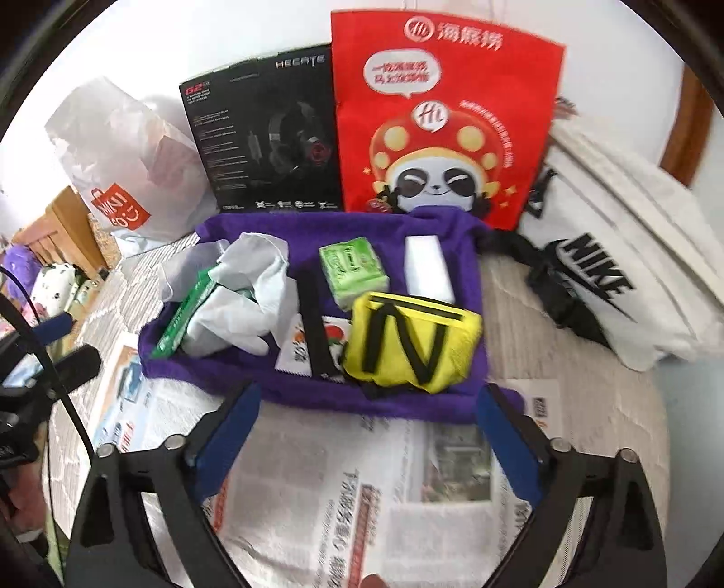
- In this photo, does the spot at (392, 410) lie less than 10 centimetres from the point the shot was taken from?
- no
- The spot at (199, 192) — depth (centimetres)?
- 35.1 centimetres
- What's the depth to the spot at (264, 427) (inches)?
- 8.6 inches
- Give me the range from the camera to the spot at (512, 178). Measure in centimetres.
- 26.4 centimetres
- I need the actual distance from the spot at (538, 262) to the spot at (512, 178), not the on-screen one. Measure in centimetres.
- 10.4 centimetres
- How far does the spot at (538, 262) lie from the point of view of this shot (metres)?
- 0.284 metres
